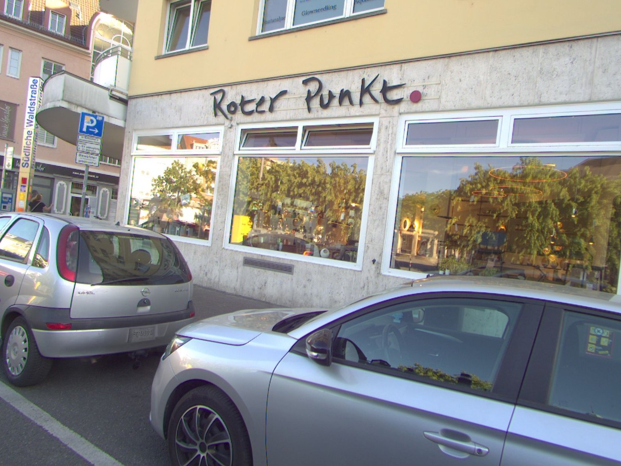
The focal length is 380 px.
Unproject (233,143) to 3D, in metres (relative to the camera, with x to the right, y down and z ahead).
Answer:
(-1.65, -1.86, 8.31)

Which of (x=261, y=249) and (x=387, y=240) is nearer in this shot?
(x=387, y=240)

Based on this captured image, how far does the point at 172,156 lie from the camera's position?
9372 millimetres

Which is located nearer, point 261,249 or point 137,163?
point 261,249

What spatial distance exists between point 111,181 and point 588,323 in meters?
28.6

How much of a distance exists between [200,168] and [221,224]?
786 cm

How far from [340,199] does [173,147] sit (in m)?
5.39

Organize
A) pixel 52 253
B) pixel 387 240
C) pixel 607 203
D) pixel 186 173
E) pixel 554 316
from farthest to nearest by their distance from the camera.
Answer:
pixel 186 173 → pixel 607 203 → pixel 387 240 → pixel 52 253 → pixel 554 316

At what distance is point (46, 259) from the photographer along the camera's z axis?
3.26m

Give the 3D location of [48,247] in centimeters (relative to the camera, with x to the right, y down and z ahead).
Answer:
(-226, 12, 333)

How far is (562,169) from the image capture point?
6142 mm

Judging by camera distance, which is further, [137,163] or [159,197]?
[159,197]

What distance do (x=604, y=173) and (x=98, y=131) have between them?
1070 cm

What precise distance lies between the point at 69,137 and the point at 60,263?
11.8 meters

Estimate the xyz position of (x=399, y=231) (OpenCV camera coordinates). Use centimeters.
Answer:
(159, -3, 681)

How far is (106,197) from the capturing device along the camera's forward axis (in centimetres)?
2578

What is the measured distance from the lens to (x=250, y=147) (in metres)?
8.62

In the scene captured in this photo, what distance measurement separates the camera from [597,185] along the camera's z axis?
9477 mm

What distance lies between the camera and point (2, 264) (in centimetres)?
354

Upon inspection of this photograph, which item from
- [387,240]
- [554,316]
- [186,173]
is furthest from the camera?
[186,173]

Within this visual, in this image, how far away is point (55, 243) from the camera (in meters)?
3.31

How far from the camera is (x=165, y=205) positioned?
33.4 feet

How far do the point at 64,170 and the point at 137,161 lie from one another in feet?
58.6
